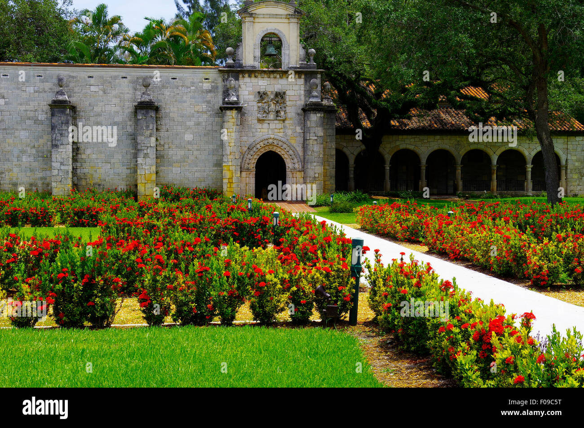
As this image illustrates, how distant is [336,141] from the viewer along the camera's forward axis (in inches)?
1144

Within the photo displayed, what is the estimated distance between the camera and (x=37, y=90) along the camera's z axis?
77.5ft

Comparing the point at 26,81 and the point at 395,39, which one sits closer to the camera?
the point at 395,39

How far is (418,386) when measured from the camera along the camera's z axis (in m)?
4.71

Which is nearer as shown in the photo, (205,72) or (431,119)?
(205,72)

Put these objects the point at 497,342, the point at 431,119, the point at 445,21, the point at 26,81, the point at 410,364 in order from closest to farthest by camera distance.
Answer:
the point at 497,342 → the point at 410,364 → the point at 445,21 → the point at 26,81 → the point at 431,119

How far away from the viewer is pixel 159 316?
21.5 ft

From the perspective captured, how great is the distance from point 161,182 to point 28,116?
21.1ft

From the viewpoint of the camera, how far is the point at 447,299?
5473mm

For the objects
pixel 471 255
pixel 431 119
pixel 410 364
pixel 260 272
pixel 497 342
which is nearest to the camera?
pixel 497 342

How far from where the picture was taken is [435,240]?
39.4ft

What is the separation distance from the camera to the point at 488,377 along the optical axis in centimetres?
432

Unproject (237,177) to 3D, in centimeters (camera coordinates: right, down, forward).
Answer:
(-244, -162, 2395)

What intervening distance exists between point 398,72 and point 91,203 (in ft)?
37.8

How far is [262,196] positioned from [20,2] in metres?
20.6

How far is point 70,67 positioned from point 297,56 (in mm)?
10102

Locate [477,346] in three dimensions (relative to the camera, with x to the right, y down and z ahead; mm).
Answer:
(1553, 1109, 4492)

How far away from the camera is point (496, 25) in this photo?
63.6ft

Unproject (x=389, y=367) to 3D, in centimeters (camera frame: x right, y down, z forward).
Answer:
(94, 148, 516)

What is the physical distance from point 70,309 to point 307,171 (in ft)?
59.6

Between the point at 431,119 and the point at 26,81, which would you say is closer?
the point at 26,81

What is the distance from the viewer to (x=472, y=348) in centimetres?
456
